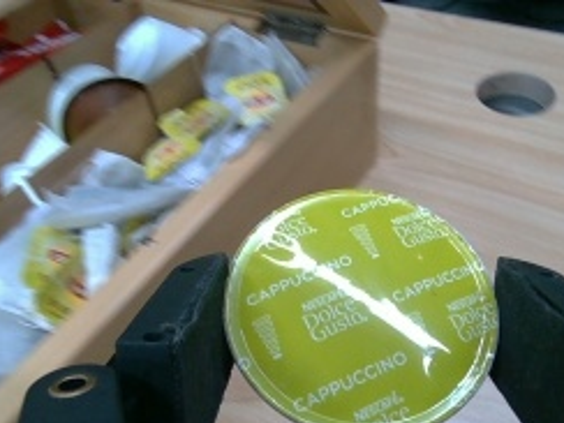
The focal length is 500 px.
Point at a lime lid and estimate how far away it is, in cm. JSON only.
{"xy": [364, 306], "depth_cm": 8.3}
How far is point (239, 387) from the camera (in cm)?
21.6
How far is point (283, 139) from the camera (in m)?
0.199
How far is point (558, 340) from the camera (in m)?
0.075
